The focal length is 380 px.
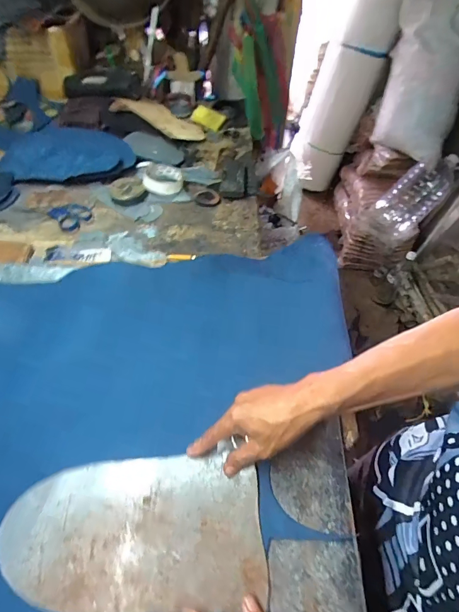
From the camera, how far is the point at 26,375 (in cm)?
52.4

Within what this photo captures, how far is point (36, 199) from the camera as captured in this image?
0.791 metres

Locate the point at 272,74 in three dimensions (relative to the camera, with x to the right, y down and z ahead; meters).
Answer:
(0.132, -0.710, 1.164)

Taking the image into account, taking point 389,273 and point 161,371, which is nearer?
point 161,371

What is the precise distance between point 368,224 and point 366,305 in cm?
37.9

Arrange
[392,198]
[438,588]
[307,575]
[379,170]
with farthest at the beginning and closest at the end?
[379,170], [392,198], [307,575], [438,588]

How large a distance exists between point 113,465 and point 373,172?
1.883 m

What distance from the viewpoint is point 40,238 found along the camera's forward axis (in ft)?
2.416

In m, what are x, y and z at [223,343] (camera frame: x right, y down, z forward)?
(-0.009, 0.055, 0.561)

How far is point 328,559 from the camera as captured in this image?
396 mm

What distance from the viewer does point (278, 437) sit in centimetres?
39.3

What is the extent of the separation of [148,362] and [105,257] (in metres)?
0.262

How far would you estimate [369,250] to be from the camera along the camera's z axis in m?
1.759

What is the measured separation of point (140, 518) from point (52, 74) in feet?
3.627

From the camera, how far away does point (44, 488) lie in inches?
17.37

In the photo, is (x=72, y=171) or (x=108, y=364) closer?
(x=108, y=364)

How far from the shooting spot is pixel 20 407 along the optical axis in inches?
20.07

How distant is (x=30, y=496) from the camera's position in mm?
439

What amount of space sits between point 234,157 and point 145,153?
22.6 centimetres

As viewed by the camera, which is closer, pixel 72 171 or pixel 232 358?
pixel 232 358

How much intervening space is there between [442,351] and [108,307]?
433 mm

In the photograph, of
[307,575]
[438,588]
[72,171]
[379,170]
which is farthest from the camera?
[379,170]

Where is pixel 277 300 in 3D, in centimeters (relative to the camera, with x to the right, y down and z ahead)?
(7.5, -0.8, 58.7)
